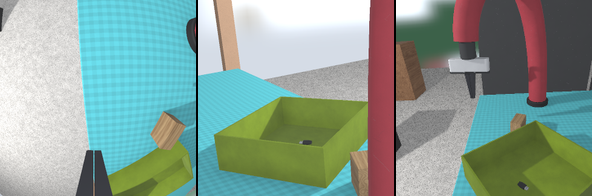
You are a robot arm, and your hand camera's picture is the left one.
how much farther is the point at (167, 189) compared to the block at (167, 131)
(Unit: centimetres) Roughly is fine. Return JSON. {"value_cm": 8}
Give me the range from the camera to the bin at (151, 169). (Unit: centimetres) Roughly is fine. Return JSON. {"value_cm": 21}
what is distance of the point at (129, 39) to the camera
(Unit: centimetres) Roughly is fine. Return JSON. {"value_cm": 18}
